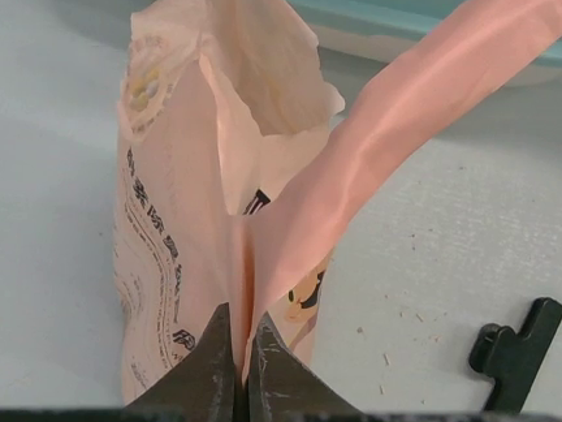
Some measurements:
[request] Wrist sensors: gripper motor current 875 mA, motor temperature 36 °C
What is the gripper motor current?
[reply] 875 mA
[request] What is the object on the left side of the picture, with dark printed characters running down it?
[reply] A crumpled pale pink plastic bag
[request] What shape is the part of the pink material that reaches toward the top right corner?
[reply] It is a long, twisted strip that stretches diagonally.
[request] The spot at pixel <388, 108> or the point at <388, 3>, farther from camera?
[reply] the point at <388, 3>
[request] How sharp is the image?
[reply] The image is rather soft, with fine details slightly blurred.
